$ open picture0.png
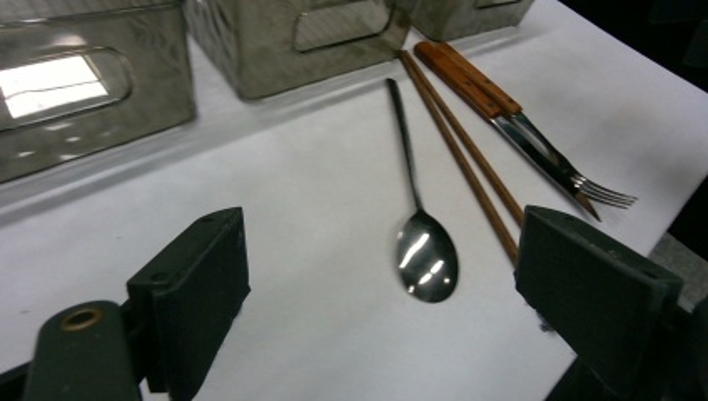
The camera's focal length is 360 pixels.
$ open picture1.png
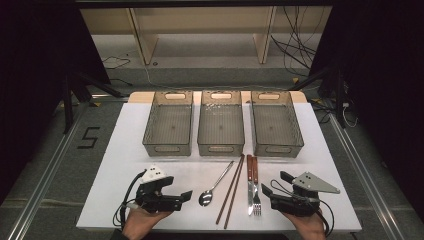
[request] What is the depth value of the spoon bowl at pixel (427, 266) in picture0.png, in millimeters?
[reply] Roughly 205 millimeters.
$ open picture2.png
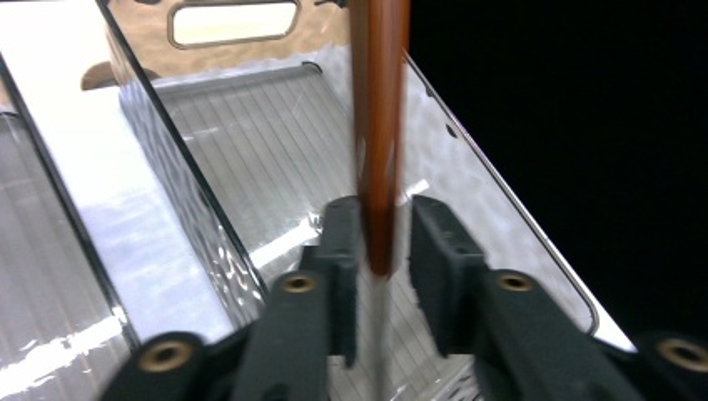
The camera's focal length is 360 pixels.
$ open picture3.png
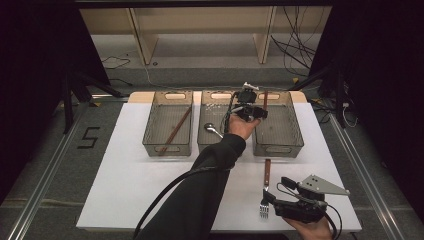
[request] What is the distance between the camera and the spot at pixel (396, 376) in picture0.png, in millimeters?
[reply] It's roughly 170 millimeters from the lens.
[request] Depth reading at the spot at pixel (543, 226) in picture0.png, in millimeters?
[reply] About 87 millimeters.
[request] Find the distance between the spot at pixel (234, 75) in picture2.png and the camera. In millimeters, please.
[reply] Its depth is about 264 millimeters.
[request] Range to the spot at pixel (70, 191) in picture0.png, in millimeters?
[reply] Looks like 184 millimeters.
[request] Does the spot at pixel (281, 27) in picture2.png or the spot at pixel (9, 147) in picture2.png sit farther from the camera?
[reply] the spot at pixel (281, 27) in picture2.png
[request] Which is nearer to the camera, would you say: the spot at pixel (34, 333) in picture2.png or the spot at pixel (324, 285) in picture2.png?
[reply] That's the spot at pixel (324, 285) in picture2.png.
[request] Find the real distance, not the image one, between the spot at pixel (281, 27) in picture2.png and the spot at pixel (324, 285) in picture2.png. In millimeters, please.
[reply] They're about 229 millimeters apart.
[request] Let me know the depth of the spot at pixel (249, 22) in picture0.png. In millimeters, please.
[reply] Roughly 199 millimeters from the viewpoint.
